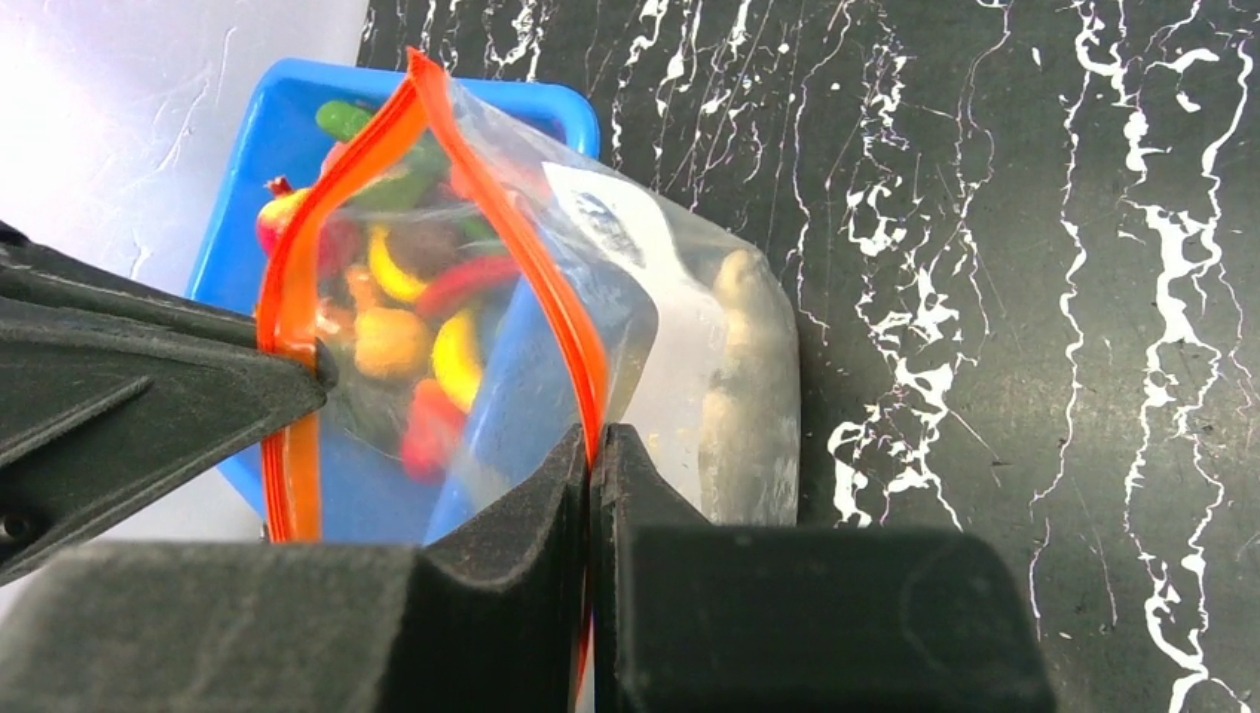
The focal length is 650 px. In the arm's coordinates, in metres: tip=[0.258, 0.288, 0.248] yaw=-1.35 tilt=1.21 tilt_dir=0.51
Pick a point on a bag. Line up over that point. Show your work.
Bag: pixel (470, 223)
Going straight down, the gripper lands at: (871, 479)
Error right in the image ≈ -0.022 m
Error up in the image ≈ 0.052 m
Image right, in the arm's axes = (cos(yaw), sin(yaw)) = (cos(-1.35), sin(-1.35)) = (0.219, -0.976)
Image up, in the arm's axes = (-sin(yaw), cos(yaw)) = (0.976, 0.219)
Move = error right × image right + error up × image up = -0.022 × (0.219, -0.976) + 0.052 × (0.976, 0.219) = (0.046, 0.033) m
New position = tip + move = (0.258, 0.288) + (0.046, 0.033) = (0.304, 0.321) m
Length of the move = √(0.046² + 0.033²) = 0.057 m
Lined up already (within 0.02 m)? 0.057 ≥ 0.02, so no
